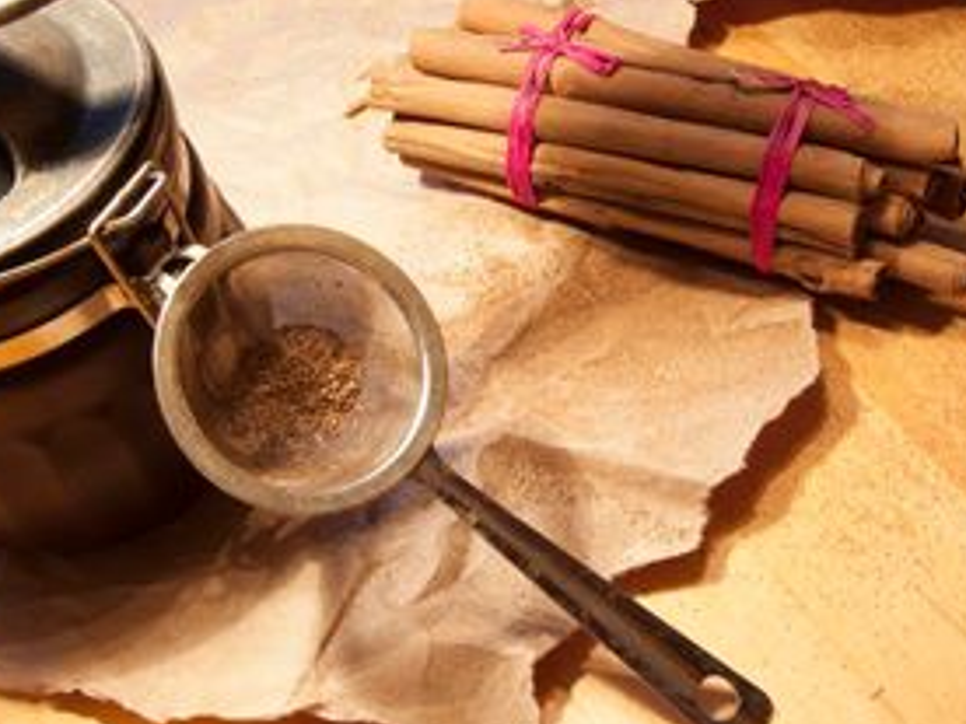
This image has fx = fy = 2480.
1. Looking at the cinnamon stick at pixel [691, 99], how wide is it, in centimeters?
~1.0 centimeters
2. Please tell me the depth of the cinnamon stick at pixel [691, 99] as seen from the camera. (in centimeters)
~60.4 centimeters
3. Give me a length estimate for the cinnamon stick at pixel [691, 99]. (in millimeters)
~135 millimeters
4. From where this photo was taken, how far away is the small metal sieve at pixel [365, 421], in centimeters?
~54.4 centimeters
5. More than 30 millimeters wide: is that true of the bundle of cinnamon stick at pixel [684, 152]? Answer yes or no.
yes
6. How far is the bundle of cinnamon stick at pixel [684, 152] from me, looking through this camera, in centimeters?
~59.9 centimeters
